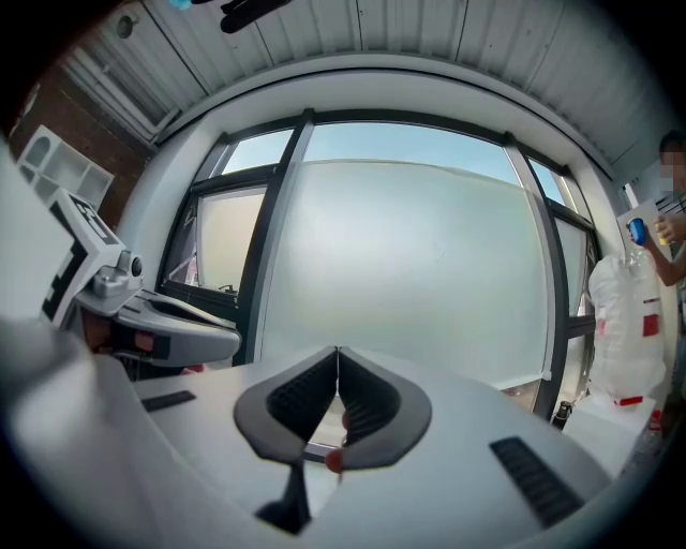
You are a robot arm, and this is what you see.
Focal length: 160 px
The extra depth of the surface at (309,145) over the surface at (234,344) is 883 millimetres.
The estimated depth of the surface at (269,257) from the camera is 747 millimetres.
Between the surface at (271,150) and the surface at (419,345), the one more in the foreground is the surface at (419,345).
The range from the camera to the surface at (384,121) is 973 millimetres.
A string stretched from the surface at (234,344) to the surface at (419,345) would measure 705 millimetres.
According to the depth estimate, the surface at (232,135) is 1118 millimetres from the camera.
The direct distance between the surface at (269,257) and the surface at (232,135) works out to 1495 millimetres.
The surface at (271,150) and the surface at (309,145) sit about 363 millimetres from each other.
